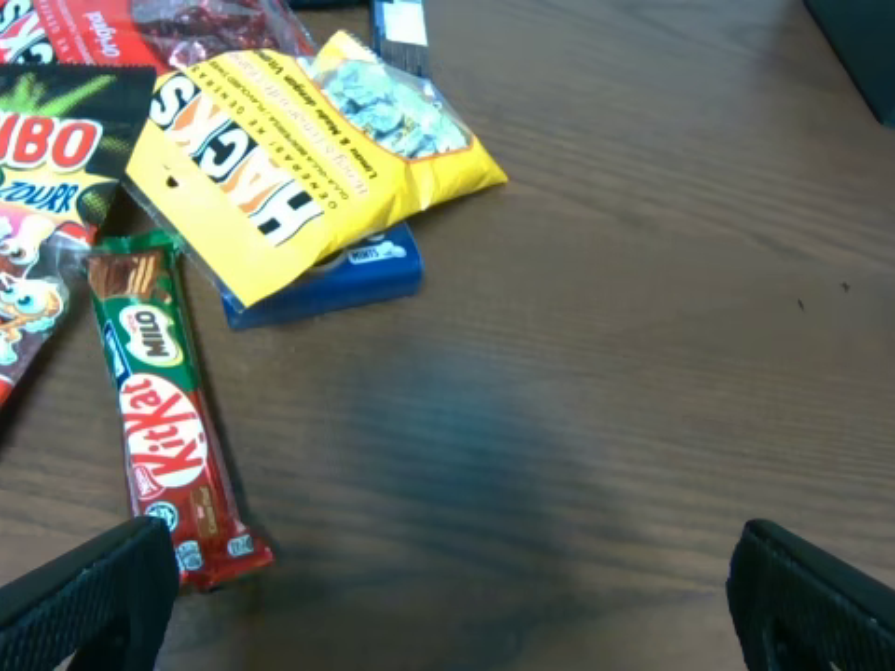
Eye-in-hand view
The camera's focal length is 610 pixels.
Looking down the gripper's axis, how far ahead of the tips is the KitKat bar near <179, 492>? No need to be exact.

about 7 cm

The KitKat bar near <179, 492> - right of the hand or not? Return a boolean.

false

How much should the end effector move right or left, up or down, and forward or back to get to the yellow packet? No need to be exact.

left: 5 cm, up: 4 cm, forward: 15 cm

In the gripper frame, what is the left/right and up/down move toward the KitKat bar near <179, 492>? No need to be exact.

left: 8 cm, down: 5 cm

